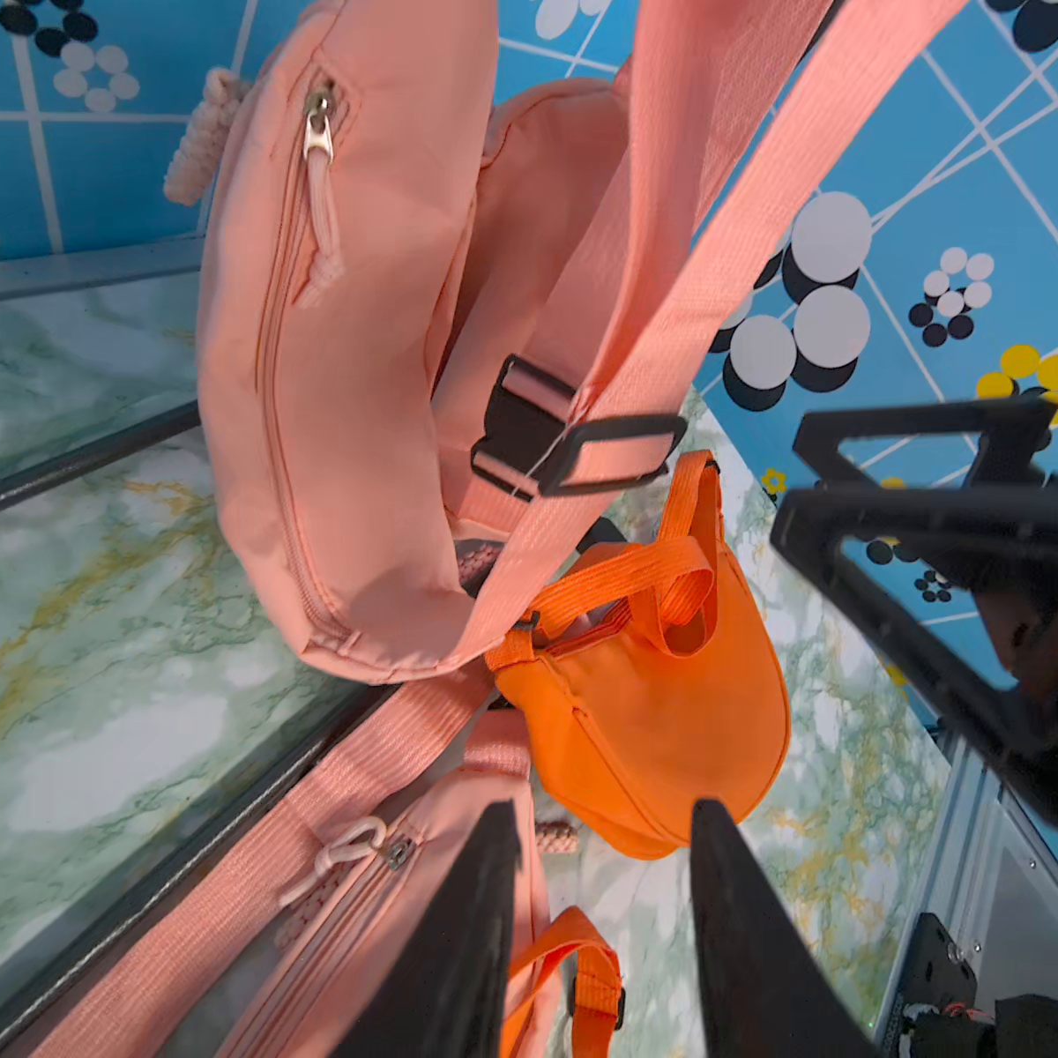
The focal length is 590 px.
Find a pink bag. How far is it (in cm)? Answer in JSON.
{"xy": [373, 288], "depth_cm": 25.7}
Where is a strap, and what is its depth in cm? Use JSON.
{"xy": [567, 938], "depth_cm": 30.2}
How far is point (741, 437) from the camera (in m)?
0.738
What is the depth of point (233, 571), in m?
0.343
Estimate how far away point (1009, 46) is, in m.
0.464
